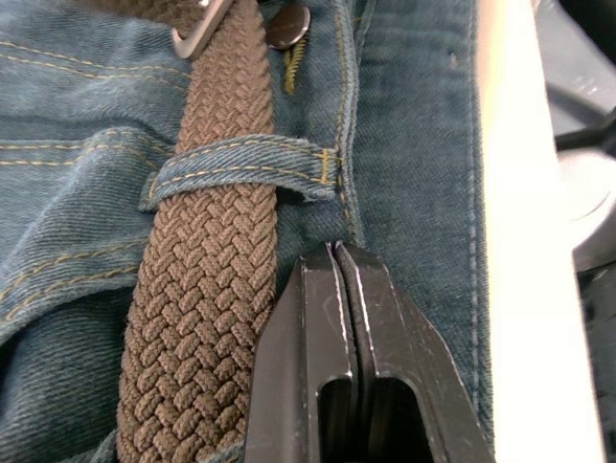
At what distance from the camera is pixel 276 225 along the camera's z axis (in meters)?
0.09

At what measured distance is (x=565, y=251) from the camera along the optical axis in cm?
11.2

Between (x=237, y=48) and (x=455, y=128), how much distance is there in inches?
2.60

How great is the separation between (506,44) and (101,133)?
0.14 meters

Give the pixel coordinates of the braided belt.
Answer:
[212,286]

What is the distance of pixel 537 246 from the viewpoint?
11.1cm

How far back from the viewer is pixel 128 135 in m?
0.11

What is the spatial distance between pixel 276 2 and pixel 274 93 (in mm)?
37

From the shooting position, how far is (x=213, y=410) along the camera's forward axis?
70 millimetres

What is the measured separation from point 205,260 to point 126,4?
0.08 m

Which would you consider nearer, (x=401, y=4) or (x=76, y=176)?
(x=76, y=176)

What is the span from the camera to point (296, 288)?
0.07m

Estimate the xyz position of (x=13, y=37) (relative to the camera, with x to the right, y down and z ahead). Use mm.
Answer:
(-97, -64, 132)

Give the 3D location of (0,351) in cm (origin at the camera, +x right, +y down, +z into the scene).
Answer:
(-5.9, 2.3, 7.7)

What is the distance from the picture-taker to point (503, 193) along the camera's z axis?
0.387ft

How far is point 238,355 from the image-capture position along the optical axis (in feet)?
0.24

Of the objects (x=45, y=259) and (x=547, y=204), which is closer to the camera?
(x=45, y=259)

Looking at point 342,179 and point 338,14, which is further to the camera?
point 338,14
